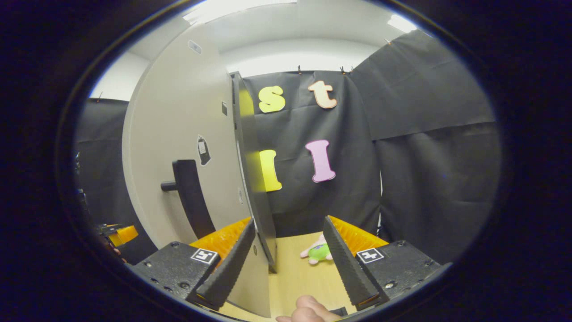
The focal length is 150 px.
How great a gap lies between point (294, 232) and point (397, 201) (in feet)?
2.467

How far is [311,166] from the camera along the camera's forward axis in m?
0.911

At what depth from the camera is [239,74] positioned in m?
0.432

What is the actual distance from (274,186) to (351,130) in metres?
0.682

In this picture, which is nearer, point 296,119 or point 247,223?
point 247,223

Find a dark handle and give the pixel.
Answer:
(190, 197)

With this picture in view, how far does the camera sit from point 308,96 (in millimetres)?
938

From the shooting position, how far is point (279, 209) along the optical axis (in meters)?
0.898

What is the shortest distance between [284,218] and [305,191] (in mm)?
250

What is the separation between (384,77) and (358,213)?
3.582 feet

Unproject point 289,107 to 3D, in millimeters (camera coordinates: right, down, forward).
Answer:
(19, -460, 939)

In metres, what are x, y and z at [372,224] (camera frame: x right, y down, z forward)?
(0.666, 0.534, 0.892)

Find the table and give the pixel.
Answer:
(295, 277)

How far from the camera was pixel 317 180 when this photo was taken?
35.63 inches

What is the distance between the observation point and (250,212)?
0.436 meters

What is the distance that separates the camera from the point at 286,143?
36.44 inches

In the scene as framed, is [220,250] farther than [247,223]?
No

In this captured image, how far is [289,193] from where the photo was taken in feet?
2.966

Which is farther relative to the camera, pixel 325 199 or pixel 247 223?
pixel 325 199
